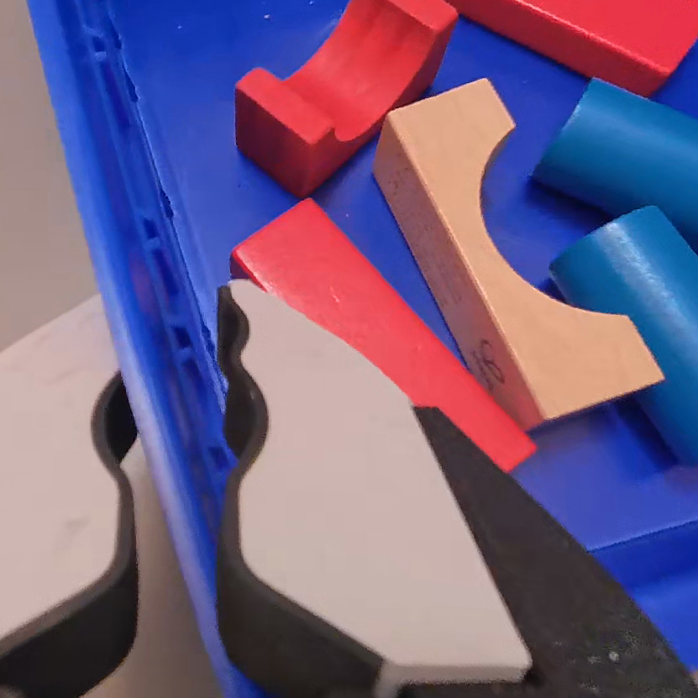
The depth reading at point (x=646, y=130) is 20.0cm.
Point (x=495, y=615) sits 7.3cm from the camera.
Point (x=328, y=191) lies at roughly 21.3cm from the camera.
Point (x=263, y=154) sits 20.7cm from the camera.
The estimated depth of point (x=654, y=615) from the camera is 14.6cm.
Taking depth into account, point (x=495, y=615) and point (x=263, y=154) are 16.5cm apart.
